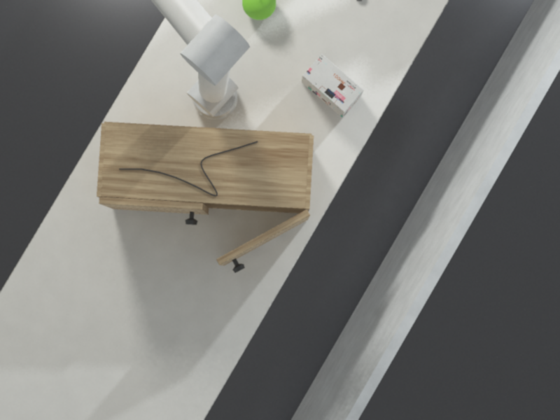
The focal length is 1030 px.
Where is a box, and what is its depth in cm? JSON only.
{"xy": [332, 85], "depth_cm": 225.0}
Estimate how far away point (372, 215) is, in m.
3.050
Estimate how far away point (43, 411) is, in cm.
228.8
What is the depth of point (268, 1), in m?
2.276
